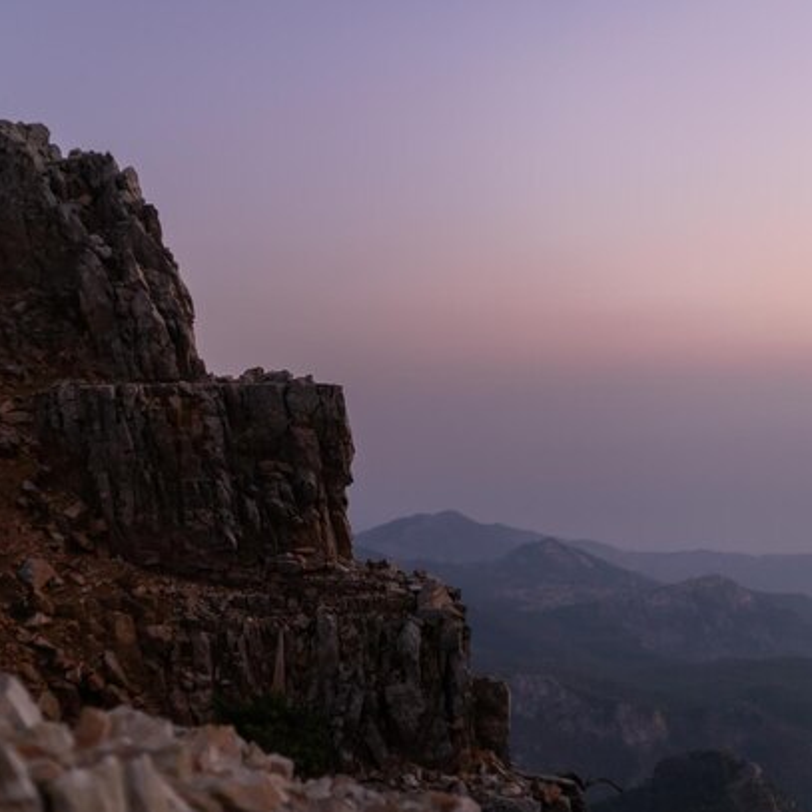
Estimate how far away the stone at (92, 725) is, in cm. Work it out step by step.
Edges: (92, 708), (92, 747)
Actual size ≈ 24.9 cm
Apparent size = 747 - 708 = 39 px
Focal length ≈ 1080 px
Depth = focal length * actual size / apparent size = 1080 * 24.9 / 39 = 689.5 cm
